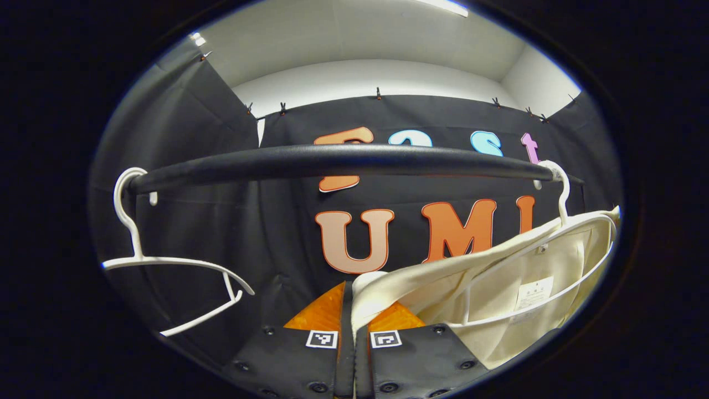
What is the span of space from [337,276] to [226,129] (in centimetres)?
89.7

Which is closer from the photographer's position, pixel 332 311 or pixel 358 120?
pixel 332 311

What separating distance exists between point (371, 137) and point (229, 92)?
0.757 m

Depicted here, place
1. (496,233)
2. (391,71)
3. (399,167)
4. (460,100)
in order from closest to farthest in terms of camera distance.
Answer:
1. (399,167)
2. (496,233)
3. (460,100)
4. (391,71)

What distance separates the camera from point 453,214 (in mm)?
599

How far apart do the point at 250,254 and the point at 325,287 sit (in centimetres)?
37.7

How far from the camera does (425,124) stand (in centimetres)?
71.8

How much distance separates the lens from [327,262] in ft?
2.394

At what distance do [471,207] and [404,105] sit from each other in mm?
654

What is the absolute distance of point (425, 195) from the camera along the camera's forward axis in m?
0.645

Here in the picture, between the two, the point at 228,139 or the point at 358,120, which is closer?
the point at 228,139

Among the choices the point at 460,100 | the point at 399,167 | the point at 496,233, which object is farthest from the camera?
the point at 460,100

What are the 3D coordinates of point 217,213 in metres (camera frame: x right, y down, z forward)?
(-0.498, 0.049, 0.510)

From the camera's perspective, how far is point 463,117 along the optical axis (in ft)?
2.200

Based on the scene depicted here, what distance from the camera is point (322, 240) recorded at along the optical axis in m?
0.740

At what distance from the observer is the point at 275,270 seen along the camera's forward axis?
73.3cm

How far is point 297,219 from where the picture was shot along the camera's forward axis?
0.817 metres

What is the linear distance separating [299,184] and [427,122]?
703mm

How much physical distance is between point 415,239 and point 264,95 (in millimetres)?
1469

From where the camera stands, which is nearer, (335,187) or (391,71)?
(335,187)

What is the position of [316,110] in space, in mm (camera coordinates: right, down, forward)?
(-224, -617, 908)

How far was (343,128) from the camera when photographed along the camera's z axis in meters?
0.822

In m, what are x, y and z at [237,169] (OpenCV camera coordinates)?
(-0.061, -0.019, 0.077)
